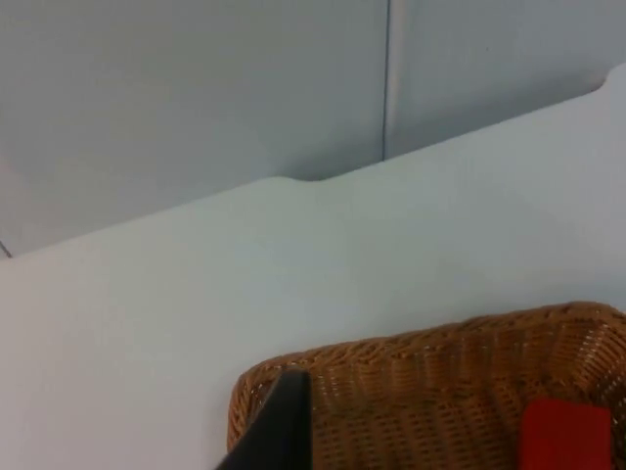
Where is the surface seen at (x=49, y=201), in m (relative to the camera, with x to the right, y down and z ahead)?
(-0.245, -0.041, 0.554)

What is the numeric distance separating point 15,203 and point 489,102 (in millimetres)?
501

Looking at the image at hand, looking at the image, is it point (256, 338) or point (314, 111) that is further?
point (314, 111)

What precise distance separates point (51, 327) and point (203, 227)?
166mm

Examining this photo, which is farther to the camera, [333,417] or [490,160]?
[490,160]

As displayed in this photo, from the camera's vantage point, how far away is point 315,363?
1.411ft

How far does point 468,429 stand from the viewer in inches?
17.60

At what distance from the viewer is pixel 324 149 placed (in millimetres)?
637

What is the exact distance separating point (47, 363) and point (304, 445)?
1.605 ft

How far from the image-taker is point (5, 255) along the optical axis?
22.92 inches

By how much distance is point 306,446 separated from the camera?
0.09m

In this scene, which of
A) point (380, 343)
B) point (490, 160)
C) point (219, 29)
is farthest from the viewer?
point (490, 160)

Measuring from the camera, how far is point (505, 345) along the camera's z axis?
44.5 centimetres

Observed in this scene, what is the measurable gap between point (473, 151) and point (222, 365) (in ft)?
1.14

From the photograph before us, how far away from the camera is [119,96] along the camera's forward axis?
50.2 cm

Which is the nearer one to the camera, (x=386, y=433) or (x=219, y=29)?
(x=386, y=433)

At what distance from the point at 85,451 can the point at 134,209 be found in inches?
9.30

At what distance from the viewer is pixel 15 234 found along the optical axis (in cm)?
56.6

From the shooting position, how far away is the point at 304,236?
0.59m

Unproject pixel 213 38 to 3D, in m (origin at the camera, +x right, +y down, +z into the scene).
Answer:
(-0.085, -0.170, 0.495)

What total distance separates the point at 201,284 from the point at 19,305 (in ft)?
0.55

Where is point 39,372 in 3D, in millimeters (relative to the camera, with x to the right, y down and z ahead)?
(-235, 107, 513)

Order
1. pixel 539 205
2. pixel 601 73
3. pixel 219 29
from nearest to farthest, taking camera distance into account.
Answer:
1. pixel 219 29
2. pixel 539 205
3. pixel 601 73
